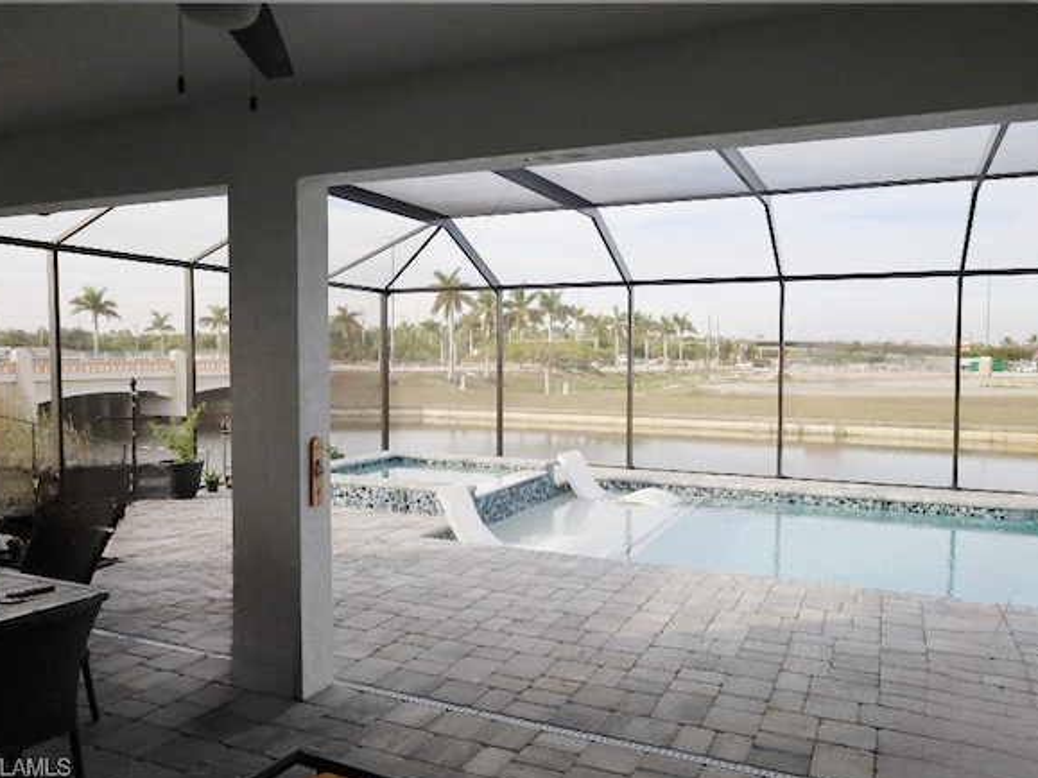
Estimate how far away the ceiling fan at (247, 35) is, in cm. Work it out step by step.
Endpoints: (192, 3), (289, 77)
Actual size ≈ 32.7 cm
Apparent size = √((289 − 192)² + (77 − 3)²) = 122 px
Focal length ≈ 780 px
Depth = focal length × actual size ÷ apparent size = 780 × 32.7 ÷ 122 = 209.1 cm
